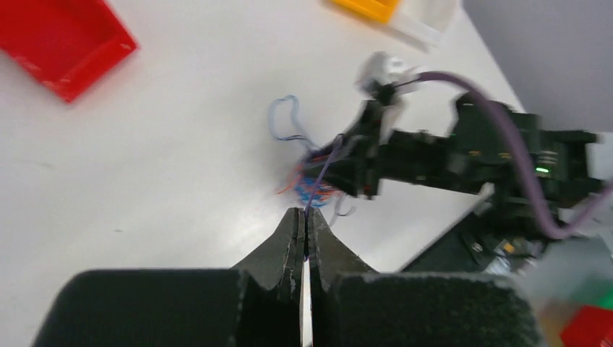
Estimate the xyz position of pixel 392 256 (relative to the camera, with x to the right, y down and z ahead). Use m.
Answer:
(0.137, 0.137, 0.521)

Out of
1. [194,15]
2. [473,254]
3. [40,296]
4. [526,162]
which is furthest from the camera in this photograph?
[473,254]

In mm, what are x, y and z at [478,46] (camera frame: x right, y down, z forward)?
(378, -289, 694)

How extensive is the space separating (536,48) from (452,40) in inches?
7.23

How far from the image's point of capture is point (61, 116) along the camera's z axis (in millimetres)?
408

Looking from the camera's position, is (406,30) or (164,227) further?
(406,30)

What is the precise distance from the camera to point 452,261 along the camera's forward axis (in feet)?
1.821

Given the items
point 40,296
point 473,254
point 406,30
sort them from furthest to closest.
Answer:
1. point 406,30
2. point 473,254
3. point 40,296

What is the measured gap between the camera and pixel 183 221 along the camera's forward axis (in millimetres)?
431

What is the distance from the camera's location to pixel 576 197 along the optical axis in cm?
27.8

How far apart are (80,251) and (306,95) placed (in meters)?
0.394

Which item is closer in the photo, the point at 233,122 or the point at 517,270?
the point at 233,122

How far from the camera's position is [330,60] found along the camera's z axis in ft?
1.841

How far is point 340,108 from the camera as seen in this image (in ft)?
1.793

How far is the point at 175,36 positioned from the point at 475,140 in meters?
0.453

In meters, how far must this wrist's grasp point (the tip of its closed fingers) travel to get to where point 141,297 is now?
0.120

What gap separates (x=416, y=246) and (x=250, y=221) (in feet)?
0.950

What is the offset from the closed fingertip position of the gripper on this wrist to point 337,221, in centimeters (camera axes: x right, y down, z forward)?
(4.5, 5.7, 35.4)

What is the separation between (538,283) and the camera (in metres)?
0.608

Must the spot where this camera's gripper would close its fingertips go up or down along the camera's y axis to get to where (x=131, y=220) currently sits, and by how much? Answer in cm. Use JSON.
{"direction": "down", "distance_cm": 4.2}

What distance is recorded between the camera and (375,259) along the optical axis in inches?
20.11

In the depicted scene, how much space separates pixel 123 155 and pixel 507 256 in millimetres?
673

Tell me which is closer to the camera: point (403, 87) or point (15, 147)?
point (403, 87)

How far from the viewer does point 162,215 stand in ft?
1.391

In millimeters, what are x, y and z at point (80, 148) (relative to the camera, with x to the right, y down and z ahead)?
(-306, -35, 408)

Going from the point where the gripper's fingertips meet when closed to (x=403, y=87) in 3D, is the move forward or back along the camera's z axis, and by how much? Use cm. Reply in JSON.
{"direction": "forward", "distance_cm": 13.6}

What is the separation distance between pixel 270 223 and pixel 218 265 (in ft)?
0.310
